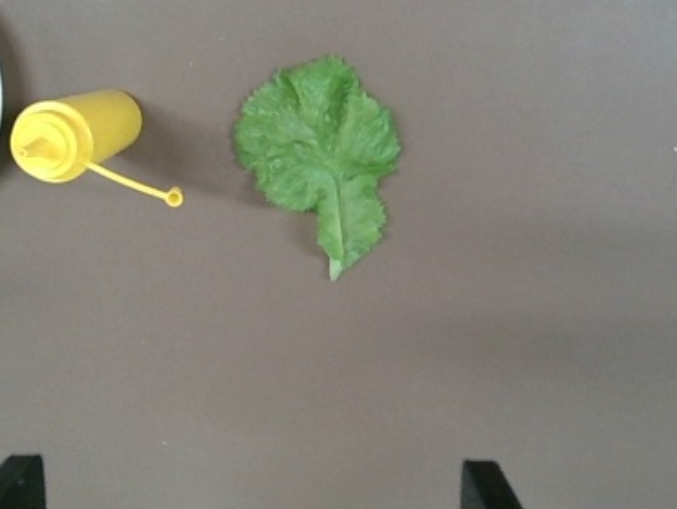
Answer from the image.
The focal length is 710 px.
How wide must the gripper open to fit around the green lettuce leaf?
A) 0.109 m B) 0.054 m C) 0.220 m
A)
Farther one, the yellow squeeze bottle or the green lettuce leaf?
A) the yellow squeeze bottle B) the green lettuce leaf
B)
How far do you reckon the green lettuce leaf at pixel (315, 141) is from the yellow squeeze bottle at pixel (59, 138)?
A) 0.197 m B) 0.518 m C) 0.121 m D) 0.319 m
A)
